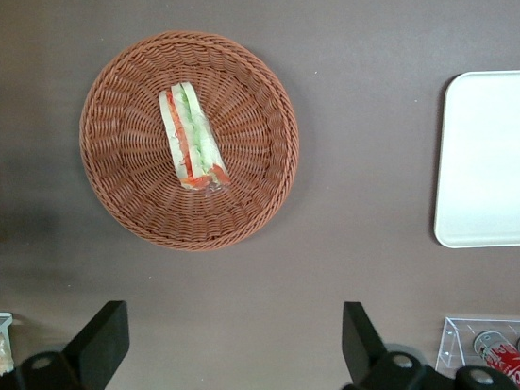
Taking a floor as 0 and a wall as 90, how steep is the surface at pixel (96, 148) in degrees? approximately 61°
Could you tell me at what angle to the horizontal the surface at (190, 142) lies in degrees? approximately 42°
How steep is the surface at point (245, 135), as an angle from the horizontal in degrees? approximately 4°
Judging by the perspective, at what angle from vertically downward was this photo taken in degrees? approximately 15°
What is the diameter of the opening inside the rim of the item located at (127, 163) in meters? approximately 0.275 m
